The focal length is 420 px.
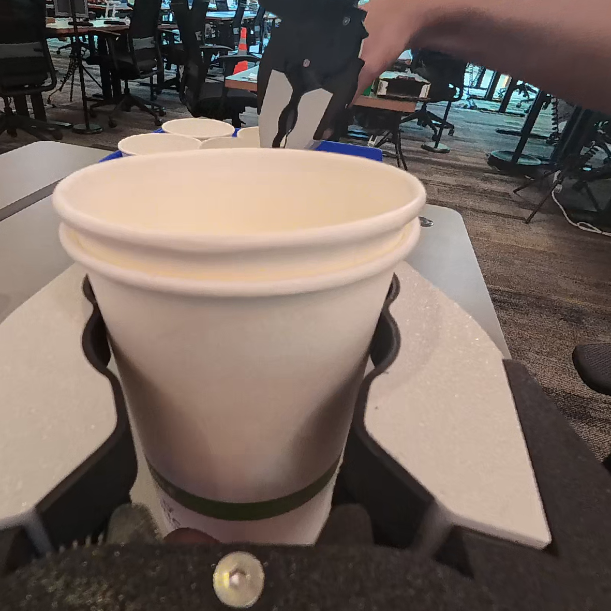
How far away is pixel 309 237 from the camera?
0.235 feet

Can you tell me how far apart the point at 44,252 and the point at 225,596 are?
0.475 metres

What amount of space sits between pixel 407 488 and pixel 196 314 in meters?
0.046

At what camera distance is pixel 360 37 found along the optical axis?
334 mm

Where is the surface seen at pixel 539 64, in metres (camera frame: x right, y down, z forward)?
(0.201, -0.216, 0.396)

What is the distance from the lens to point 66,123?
3.222 metres

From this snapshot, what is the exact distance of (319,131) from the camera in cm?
37.3

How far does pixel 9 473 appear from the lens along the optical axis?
0.059 meters

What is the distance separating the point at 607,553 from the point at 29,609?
0.237 ft

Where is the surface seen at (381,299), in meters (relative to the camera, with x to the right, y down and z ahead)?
(0.016, -0.002, 0.099)

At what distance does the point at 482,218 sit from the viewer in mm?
2673

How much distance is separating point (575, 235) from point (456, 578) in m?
3.037

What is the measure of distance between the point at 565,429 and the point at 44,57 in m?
3.383

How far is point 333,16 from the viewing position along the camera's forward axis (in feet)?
1.075

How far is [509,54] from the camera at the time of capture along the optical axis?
398mm

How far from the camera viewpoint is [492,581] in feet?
0.190

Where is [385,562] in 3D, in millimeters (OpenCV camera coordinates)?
(9, 31, 54)
